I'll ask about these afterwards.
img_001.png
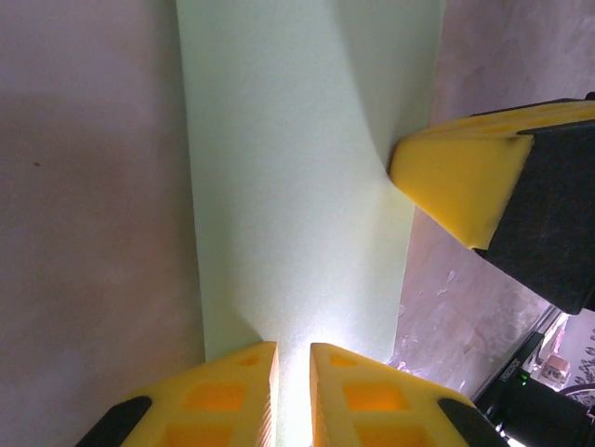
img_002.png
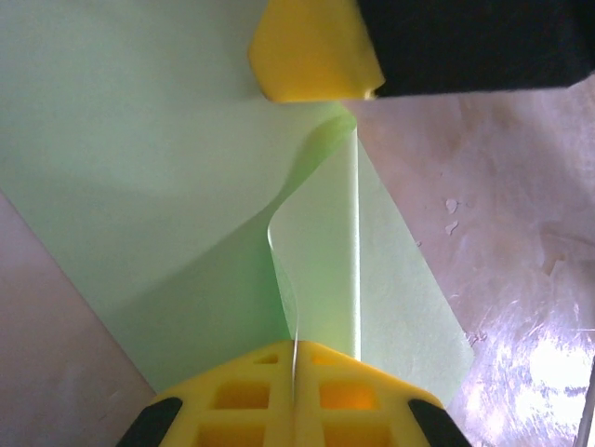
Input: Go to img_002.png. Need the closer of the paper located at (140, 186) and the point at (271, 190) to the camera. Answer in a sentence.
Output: Pretty sure it's the paper located at (140, 186).
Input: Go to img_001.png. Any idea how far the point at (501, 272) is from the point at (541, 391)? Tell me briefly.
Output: Looks like 7.0 inches.
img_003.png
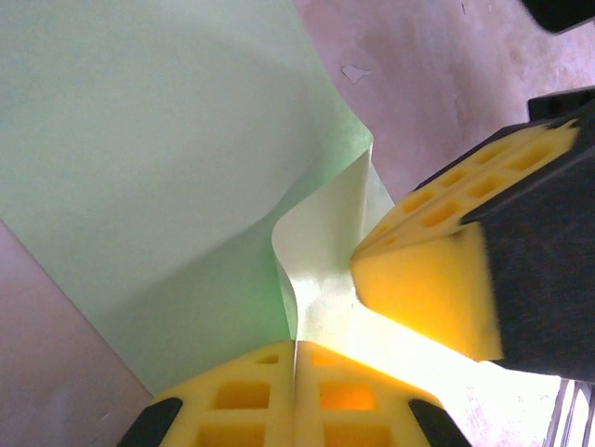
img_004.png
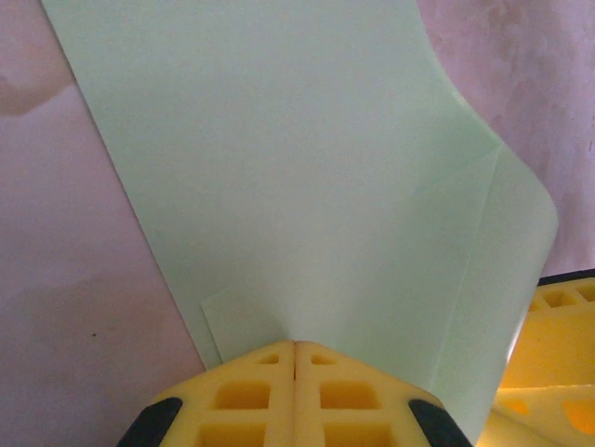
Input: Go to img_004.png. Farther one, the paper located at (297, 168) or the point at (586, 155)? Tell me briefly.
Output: Looks like the point at (586, 155).
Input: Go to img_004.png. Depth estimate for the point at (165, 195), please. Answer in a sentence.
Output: It's 2.9 inches away.
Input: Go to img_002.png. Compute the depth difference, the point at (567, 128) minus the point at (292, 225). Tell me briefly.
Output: By about 6.0 inches.
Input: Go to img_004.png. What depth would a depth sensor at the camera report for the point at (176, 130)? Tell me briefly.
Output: 2.9 inches or so.
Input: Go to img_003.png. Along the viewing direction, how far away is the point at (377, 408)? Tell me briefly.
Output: Looks like 2.5 inches.
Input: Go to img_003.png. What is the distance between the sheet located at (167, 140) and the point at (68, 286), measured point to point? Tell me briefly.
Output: About 1.5 inches.
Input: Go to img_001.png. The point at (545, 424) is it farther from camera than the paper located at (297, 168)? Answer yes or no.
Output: yes
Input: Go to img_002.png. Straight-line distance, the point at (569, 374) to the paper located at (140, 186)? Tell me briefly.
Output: Around 9.3 inches, point to point.
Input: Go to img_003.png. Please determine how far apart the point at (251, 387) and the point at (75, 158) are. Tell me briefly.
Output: Just about 2.3 inches.
